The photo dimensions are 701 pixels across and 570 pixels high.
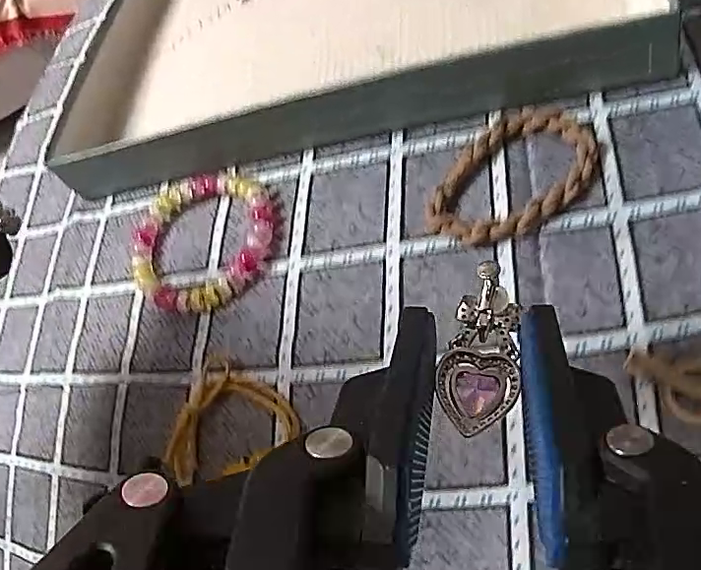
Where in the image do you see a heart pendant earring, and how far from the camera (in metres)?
(478, 378), 0.125 metres

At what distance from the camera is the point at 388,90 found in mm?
210

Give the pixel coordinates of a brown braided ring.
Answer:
(513, 178)

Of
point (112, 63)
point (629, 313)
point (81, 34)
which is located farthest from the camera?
point (81, 34)

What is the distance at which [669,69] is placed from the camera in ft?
0.61

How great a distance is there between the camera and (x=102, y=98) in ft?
1.03

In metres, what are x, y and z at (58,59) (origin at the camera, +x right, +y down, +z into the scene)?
(-0.220, -0.149, 0.383)

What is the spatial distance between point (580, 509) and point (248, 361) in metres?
0.17

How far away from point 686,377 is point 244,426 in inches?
5.76

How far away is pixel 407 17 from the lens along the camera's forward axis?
0.26m

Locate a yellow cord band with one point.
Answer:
[227,418]

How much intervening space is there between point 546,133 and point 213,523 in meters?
0.18

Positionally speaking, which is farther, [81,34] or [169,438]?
[81,34]

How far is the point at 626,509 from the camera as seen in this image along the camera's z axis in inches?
2.66

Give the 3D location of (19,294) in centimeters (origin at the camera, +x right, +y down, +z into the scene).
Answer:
(-18.6, 1.3, 30.4)

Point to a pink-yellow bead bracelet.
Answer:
[204, 242]

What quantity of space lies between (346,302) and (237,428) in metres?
0.06

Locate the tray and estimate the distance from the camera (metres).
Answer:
(371,103), 0.217 metres

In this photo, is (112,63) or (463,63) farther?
(112,63)

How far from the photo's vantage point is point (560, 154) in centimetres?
20.1

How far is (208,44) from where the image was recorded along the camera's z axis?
0.31 meters

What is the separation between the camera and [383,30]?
0.26 metres
